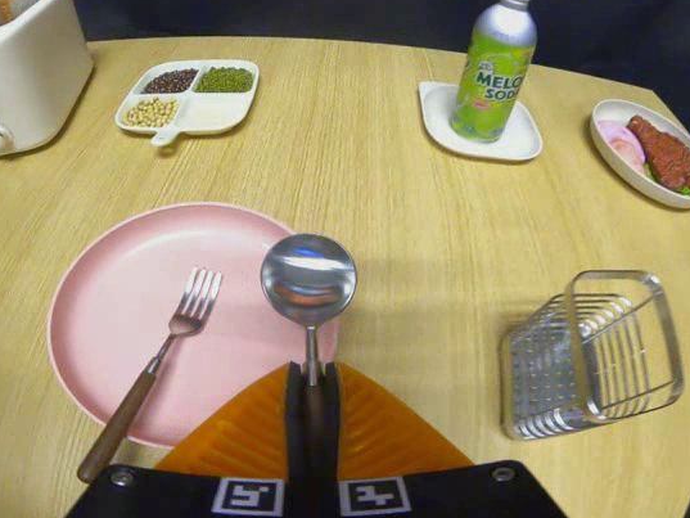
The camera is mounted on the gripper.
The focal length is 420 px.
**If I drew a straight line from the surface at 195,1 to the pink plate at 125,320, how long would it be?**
Roughly 23.6 inches.

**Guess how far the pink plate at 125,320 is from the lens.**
Roughly 10.3 inches.

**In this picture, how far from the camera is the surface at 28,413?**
Roughly 8.4 inches.

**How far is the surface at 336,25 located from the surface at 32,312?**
Roughly 23.9 inches.

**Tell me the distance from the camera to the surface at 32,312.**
Roughly 10.2 inches.

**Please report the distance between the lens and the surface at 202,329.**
Roughly 10.5 inches.

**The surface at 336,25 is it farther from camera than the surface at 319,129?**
Yes.

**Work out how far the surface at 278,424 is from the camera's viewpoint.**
Roughly 4.3 inches.

